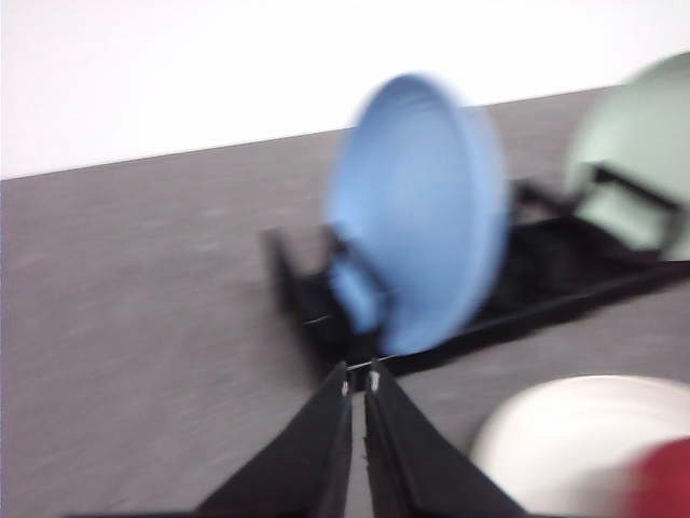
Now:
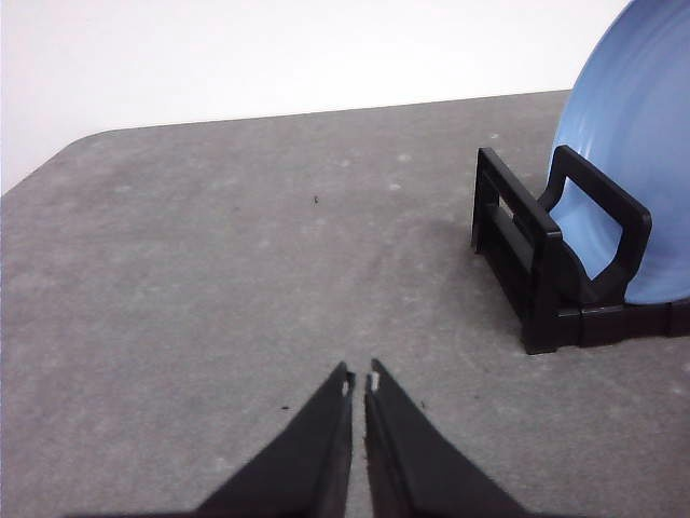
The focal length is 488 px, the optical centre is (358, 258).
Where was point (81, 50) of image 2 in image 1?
out of view
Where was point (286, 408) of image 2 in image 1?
[112, 506]
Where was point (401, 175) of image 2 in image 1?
[215, 233]
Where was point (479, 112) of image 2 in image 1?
[286, 156]
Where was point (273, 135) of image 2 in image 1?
[78, 193]
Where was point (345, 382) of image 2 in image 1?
on the gripper
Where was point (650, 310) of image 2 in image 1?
[404, 354]
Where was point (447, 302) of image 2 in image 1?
[257, 367]
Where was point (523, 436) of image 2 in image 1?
hidden
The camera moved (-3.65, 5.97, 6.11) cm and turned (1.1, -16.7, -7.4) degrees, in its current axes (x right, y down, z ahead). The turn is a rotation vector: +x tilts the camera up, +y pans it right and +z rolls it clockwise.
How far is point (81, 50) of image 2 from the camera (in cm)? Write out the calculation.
Match in image 1: out of view, so can't triangulate
Depth by eye ≈ 65.9 cm
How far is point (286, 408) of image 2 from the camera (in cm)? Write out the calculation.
Match in image 1: (112, 506)
Lens distortion: small
Corrected for the turn = (112, 506) rotated by (-1.1, 16.7, 7.4) degrees = (243, 470)
Shift in y = 470 − 408 = 62 px
Pixels from centre = 470 − 258 = 212 px
Depth = (focal length × move down − pixels from centre × move ahead) ÷ shift = (488 × 5.97 − 212 × 6.11) ÷ 62 = (2913.36 − 1295.32) ÷ 62 = 1618.04 ÷ 62 = 26.1 cm
